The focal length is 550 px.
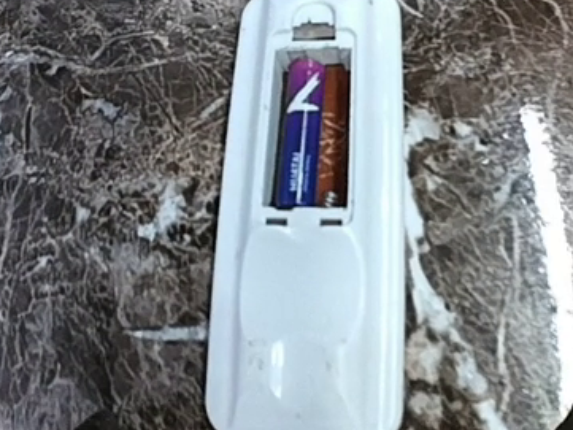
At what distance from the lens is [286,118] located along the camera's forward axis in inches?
5.60

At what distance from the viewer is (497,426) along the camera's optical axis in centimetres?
13.0

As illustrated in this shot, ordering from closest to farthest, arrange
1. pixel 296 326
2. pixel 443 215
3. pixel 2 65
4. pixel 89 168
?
pixel 296 326
pixel 443 215
pixel 89 168
pixel 2 65

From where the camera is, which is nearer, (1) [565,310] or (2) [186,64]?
(1) [565,310]

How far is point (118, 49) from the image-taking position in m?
0.183

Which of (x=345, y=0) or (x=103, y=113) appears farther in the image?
(x=103, y=113)

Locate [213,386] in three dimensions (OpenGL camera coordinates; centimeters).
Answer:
(-1.8, -4.3, -13.0)

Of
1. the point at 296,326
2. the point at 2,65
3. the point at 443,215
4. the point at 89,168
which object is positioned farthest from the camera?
the point at 2,65

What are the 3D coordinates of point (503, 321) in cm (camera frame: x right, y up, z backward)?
(5.8, -3.0, -13.7)

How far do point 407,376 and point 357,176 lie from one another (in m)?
0.055

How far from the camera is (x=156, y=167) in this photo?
0.550 feet

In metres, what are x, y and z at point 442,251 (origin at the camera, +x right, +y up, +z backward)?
(0.042, -0.010, -0.145)

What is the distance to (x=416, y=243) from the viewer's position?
0.147 meters

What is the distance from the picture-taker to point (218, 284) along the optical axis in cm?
13.6

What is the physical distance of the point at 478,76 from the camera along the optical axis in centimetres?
15.6

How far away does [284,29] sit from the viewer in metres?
0.148

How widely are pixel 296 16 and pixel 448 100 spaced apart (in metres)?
0.052

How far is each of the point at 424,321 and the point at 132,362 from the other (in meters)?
0.084

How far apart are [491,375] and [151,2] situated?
0.168 meters

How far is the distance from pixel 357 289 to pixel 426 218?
0.117 ft

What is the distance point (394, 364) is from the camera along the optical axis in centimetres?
12.3

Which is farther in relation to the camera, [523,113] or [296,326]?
[523,113]

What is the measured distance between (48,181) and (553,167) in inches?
6.34
